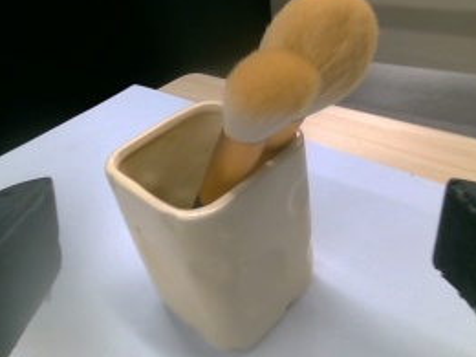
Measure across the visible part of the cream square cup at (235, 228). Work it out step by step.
Real span ≈ 12.9 cm
Edges: (183, 111), (276, 321)
Apparent span = √((276 − 183)² + (321 − 111)²) = 230 px
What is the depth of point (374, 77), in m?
1.626
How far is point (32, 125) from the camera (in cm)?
97.5
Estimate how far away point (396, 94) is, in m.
1.564
